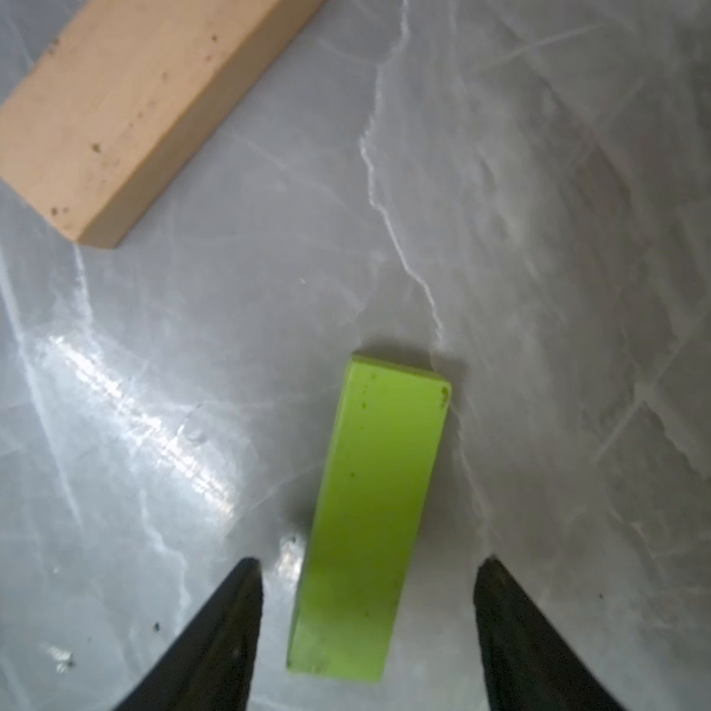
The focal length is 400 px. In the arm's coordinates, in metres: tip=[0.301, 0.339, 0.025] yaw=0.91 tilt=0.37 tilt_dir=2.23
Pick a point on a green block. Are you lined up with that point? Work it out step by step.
Green block: pixel (379, 510)
Spot straight below the gripper: (367, 574)
Error right in the image ≈ 0.003 m
Error up in the image ≈ 0.015 m
Image right, in the arm's axes = (cos(yaw), sin(yaw)) = (cos(0.91), sin(0.91)) = (0.614, 0.790)
Image up, in the arm's axes = (-sin(yaw), cos(yaw)) = (-0.790, 0.614)
Move = error right × image right + error up × image up = 0.003 × (0.614, 0.790) + 0.015 × (-0.790, 0.614) = (-0.010, 0.012) m
Target = tip + move = (0.301, 0.339) + (-0.010, 0.012) = (0.291, 0.351) m
Distance to move = √((-0.010)² + 0.012²) = 0.016 m
Lined up (within 0.02 m)? 0.016 < 0.02, so yes
